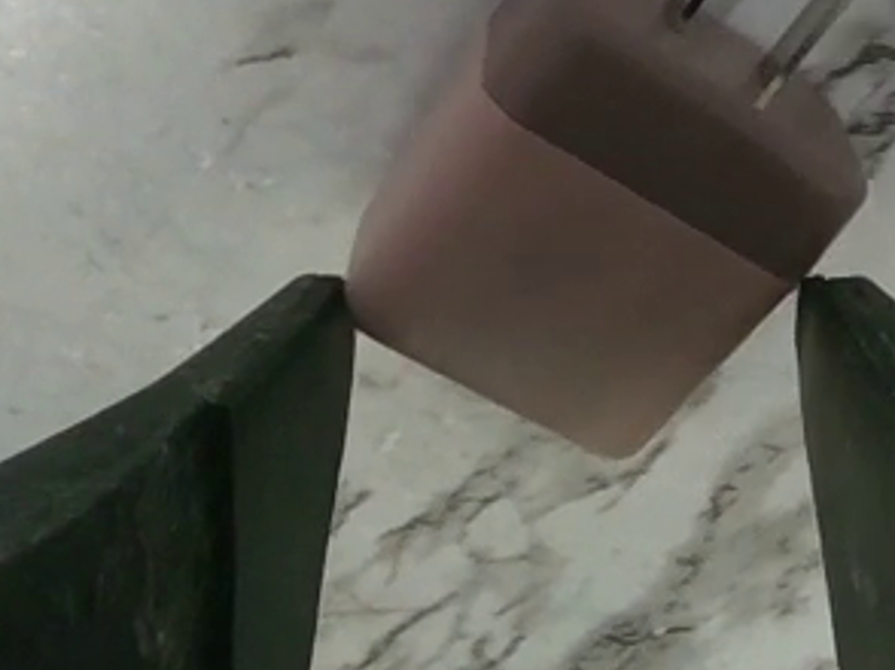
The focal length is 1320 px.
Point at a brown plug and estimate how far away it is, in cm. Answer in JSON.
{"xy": [616, 199], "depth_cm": 13.4}
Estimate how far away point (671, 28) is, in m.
0.14
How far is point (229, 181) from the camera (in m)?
0.16
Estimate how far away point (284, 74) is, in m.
0.16
